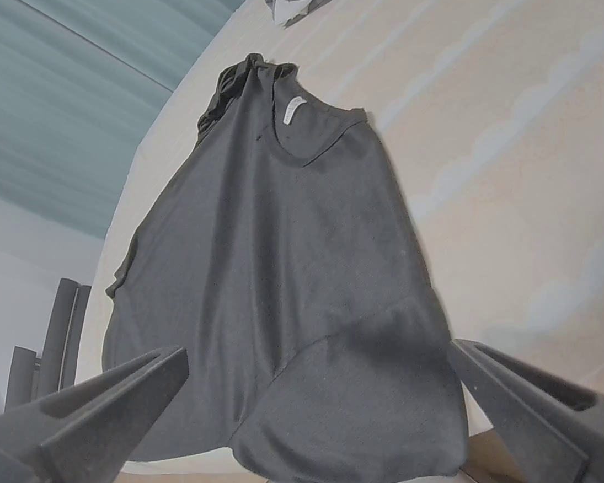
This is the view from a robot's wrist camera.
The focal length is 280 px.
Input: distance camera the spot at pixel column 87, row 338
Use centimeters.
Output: 75.2 centimetres.
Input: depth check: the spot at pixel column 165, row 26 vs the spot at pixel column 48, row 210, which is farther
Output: The spot at pixel column 48, row 210.
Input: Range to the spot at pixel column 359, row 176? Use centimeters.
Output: 18.3 centimetres.
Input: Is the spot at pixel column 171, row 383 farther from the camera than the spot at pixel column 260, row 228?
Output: No.
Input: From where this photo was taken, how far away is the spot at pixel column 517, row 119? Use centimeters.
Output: 11.4 centimetres.
